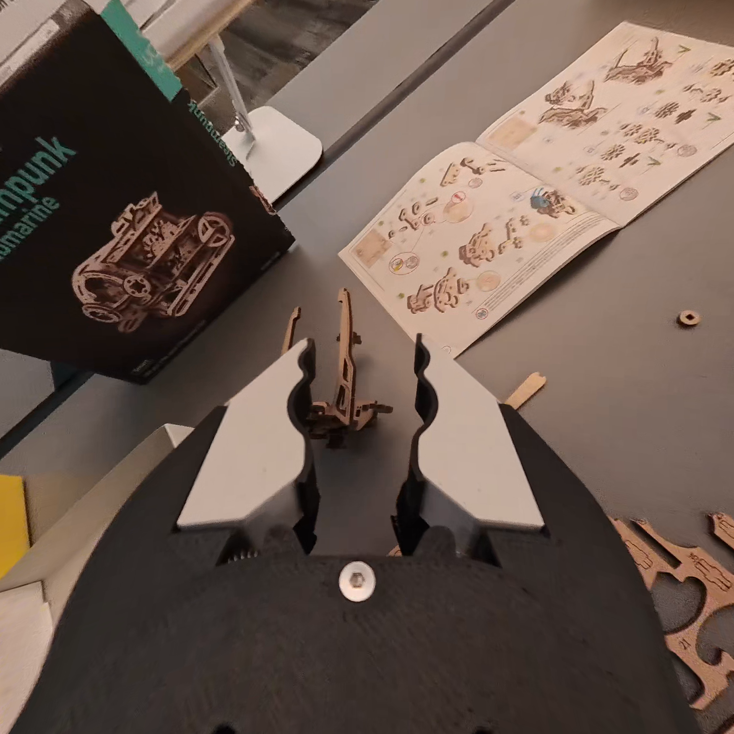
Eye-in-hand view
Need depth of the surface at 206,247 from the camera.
About 0.241 m
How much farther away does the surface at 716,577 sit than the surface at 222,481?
About 0.065 m
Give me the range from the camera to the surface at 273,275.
About 0.289 m
